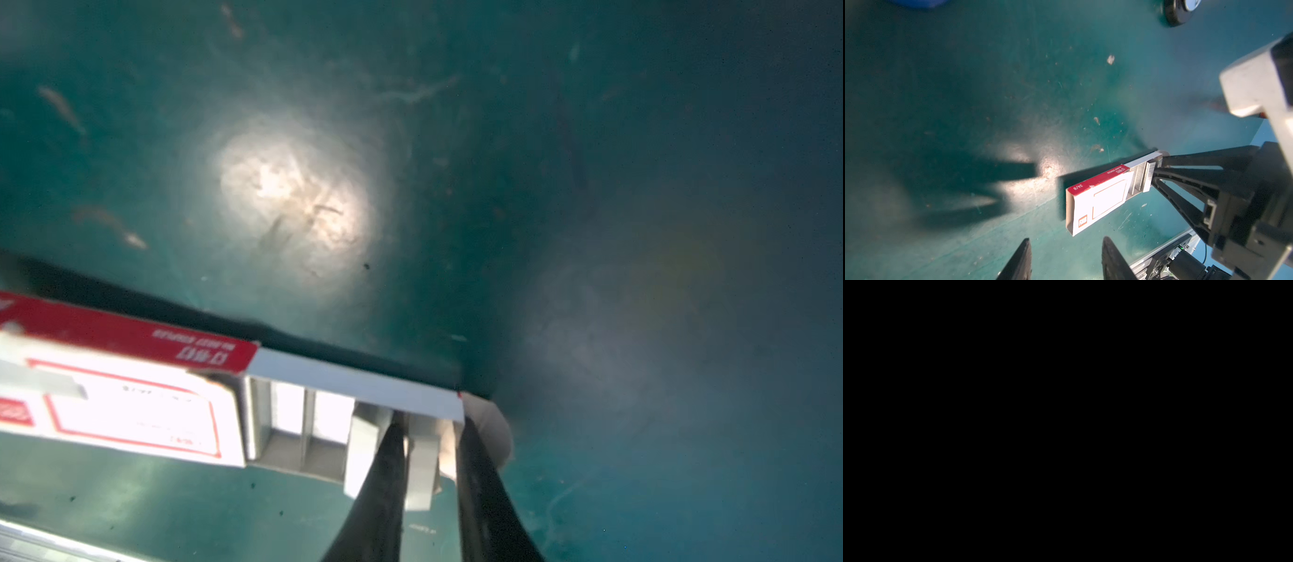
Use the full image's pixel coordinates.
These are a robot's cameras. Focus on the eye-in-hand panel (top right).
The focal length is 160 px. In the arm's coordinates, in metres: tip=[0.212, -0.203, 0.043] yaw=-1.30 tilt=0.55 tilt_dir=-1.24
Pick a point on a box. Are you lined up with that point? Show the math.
Box: pixel (1099, 201)
Where the gripper would land: (1042, 201)
Error right in the picture ≈ 0.045 m
Error up in the picture ≈ -0.008 m
Picture right, in the arm's axes = (cos(yaw), sin(yaw)) = (cos(-1.30), sin(-1.30)) = (0.267, -0.964)
Picture up, in the arm's axes = (-sin(yaw), cos(yaw)) = (0.964, 0.267)
Move = error right × picture right + error up × picture up = 0.045 × (0.267, -0.964) + (-0.008) × (0.964, 0.267) = (0.004, -0.046) m
New position = tip + move = (0.212, -0.203) + (0.004, -0.046) = (0.216, -0.249) m
Distance to move = √(0.004² + (-0.046)²) = 0.046 m
Lined up (within 0.02 m)? 0.046 ≥ 0.02, so no
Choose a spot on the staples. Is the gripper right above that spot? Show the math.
Staples: pixel (1139, 176)
Where the gripper would land: (1042, 201)
Error right in the picture ≈ 0.106 m
Error up in the picture ≈ -0.010 m (measured parallel to the ground, though from here the point appears above the landing spot)
Picture right, in the arm's axes = (cos(yaw), sin(yaw)) = (cos(-1.30), sin(-1.30)) = (0.267, -0.964)
Picture up, in the arm's axes = (-sin(yaw), cos(yaw)) = (0.964, 0.267)
Move = error right × picture right + error up × picture up = 0.106 × (0.267, -0.964) + (-0.010) × (0.964, 0.267) = (0.019, -0.105) m
New position = tip + move = (0.212, -0.203) + (0.019, -0.105) = (0.231, -0.308) m
Distance to move = √(0.019² + (-0.105)²) = 0.107 m
Lined up (within 0.02 m)? 0.107 ≥ 0.02, so no
